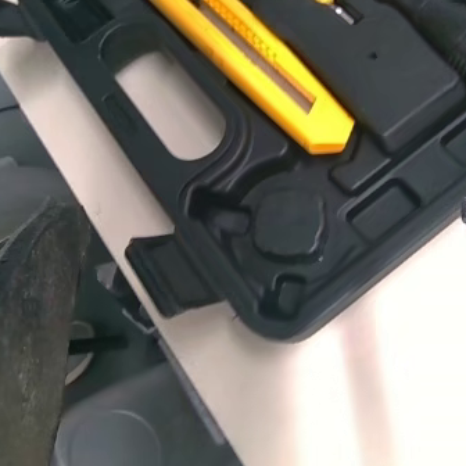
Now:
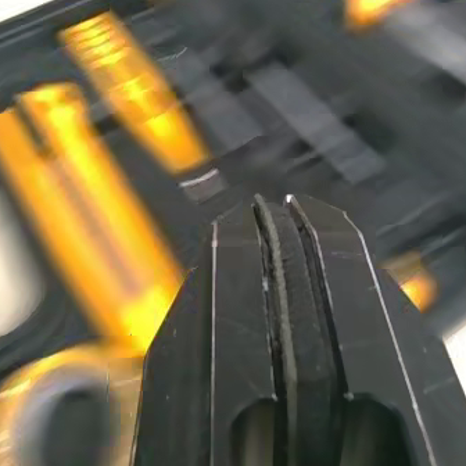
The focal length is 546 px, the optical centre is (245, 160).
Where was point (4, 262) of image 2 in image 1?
[187, 102]
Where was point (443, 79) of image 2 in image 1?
out of view
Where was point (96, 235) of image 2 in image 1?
[265, 65]
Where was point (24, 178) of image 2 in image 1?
[189, 28]
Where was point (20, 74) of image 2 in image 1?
out of view
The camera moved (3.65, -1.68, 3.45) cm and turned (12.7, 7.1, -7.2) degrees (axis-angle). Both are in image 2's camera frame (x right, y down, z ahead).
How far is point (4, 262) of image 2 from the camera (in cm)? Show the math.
Match in image 1: (187, 102)
Lens distortion: small
Without the rotation = (187, 102) rotated by (-12.7, -7.1, 7.2) degrees = (118, 212)
Disparity in x = 118 - 4 = 114 px
Pixels from centre = 118 - 245 = -127 px
Depth = (focal length * move right - pixels from centre * move ahead) / disparity = (546 * 3.65 - (-127) * 3.45) / 114 = (1992.9 - (-438.15)) / 114 = 2431.05 / 114 = 21.3 cm
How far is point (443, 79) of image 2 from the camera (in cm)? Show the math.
Match in image 1: out of view, so can't triangulate
Estimated depth ~ 23.5 cm
